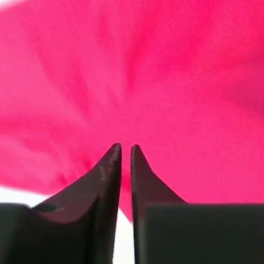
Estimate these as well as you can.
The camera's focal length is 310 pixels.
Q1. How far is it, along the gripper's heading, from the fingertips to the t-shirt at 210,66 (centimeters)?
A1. about 6.1 centimeters

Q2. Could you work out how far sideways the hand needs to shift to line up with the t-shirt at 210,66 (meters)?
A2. 0.049 meters to the right

